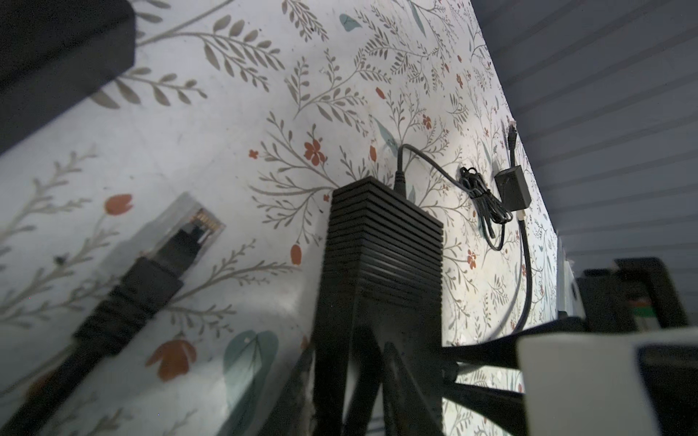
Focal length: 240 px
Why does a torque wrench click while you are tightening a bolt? It clicks to signal that the set torque has been reached.
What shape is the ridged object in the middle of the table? A rectangular block
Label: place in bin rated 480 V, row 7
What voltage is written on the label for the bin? 480 V
Camera-to-spot at x=381, y=245 range? [cm] approx. 11.0 cm
Can you tell how much farther the camera is from the point at x=440, y=363 than from the point at x=176, y=241? [cm] approx. 4.8 cm
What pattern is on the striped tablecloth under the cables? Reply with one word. Floral
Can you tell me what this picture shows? A gripper reaches around a black ridged box on a patterned surface, with black cables and a clear-tipped network plug lying nearby.
How far from the camera would you say the point at x=291, y=37 is? [cm] approx. 13.2 cm
From the spot at x=381, y=245, how far is the spot at x=512, y=189? [cm] approx. 28.4 cm
